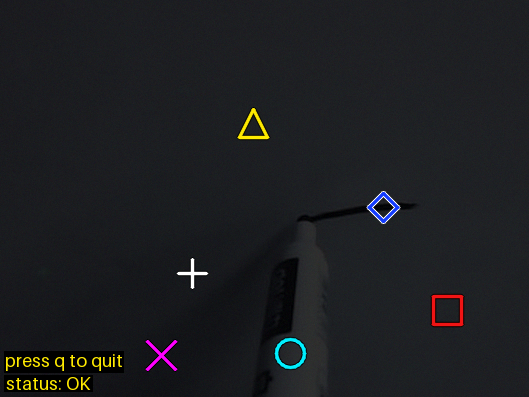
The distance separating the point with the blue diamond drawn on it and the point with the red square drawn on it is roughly 1.5 inches.
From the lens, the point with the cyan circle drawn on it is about 4.7 inches away.
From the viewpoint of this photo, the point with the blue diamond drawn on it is 7.3 inches away.
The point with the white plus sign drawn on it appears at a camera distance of 8.1 inches.
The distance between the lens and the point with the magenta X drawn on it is 8.5 inches.
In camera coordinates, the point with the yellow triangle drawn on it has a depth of 7.5 inches.
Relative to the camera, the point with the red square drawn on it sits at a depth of 7.5 inches.
